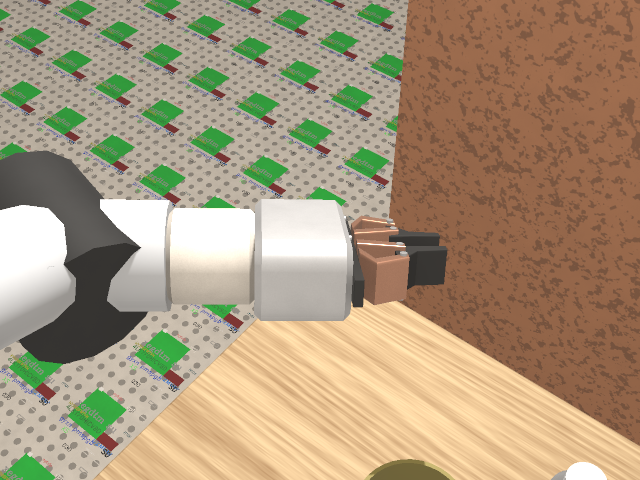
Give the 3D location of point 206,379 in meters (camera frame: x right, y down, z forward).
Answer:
(-0.104, 0.128, 0.776)

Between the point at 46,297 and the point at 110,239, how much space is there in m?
0.054

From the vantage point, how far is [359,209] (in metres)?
2.217

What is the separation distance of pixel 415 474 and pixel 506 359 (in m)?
0.431

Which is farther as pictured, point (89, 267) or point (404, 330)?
point (404, 330)

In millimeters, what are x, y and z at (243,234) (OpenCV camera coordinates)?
(-46, -3, 507)

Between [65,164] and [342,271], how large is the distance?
192mm

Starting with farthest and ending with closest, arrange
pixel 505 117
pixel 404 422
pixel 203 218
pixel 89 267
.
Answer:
1. pixel 505 117
2. pixel 404 422
3. pixel 203 218
4. pixel 89 267

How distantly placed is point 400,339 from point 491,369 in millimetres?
89

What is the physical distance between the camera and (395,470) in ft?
2.057

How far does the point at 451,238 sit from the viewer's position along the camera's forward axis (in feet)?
3.143

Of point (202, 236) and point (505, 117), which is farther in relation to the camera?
point (505, 117)

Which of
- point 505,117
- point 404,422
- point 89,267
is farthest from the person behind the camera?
point 505,117

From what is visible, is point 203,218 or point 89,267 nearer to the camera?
point 89,267

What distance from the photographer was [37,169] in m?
0.513

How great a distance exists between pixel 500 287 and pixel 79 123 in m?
1.776

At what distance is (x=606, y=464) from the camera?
72.1cm

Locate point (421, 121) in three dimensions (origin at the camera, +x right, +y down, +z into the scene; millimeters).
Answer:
(104, -122, 873)

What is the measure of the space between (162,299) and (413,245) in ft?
0.535

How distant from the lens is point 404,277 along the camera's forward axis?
50.9cm

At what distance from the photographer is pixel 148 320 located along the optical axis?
78.04 inches

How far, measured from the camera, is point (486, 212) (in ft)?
2.935

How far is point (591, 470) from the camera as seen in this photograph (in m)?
0.617
